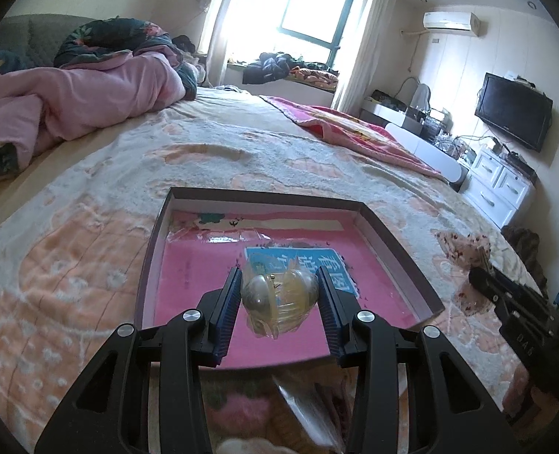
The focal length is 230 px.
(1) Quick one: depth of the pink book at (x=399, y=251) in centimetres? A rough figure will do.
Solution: 28
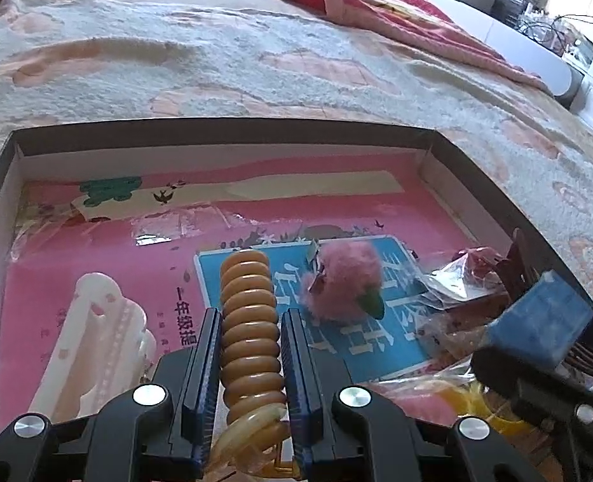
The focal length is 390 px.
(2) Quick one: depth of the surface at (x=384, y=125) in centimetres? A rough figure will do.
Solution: 27
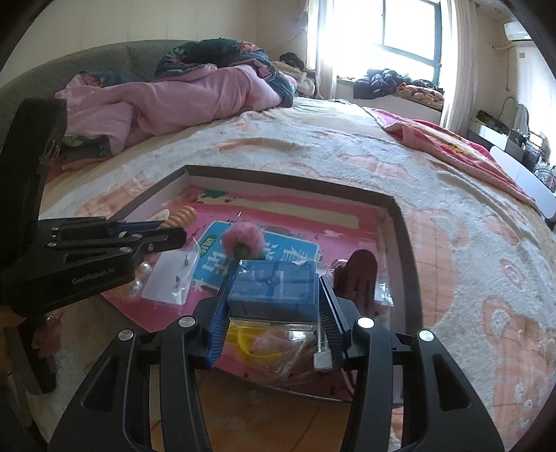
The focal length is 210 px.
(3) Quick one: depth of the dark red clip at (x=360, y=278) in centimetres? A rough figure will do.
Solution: 13
